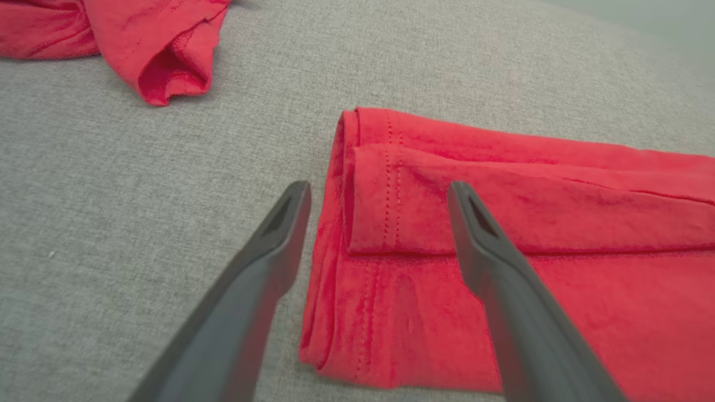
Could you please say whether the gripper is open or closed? The gripper is open, with a clear gap between its two fingers.
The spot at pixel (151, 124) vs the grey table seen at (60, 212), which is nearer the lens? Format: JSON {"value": "grey table seen at (60, 212)"}
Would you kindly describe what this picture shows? A gripper's two dark fingers are over a folded piece of red fabric with stitched edges on a grey textured surface, with another crumpled piece of red fabric at the top left.
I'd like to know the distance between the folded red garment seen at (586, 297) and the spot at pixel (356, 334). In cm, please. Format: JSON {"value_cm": 9.8}
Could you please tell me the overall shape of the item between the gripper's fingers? It is roughly rectangular, with layers folded over one another.
